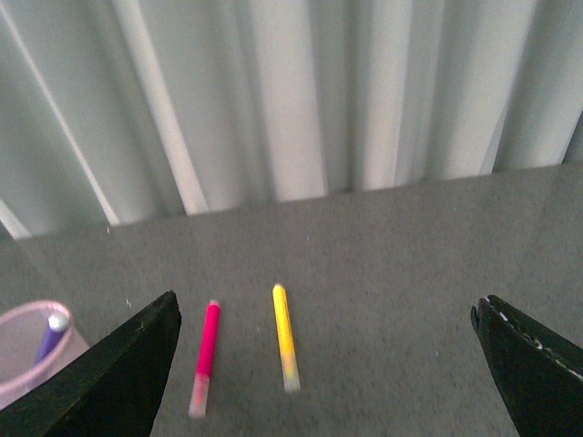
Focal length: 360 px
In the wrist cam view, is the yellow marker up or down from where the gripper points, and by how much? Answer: down by 237 millimeters
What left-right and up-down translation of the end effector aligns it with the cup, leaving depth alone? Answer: left by 261 millimeters, down by 212 millimeters
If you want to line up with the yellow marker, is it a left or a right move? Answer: left
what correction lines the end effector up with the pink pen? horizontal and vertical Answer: left by 103 millimeters, down by 251 millimeters
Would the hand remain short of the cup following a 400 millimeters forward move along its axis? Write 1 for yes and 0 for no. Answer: 0
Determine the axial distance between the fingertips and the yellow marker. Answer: 209 millimeters
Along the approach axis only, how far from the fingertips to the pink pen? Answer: 197 millimeters
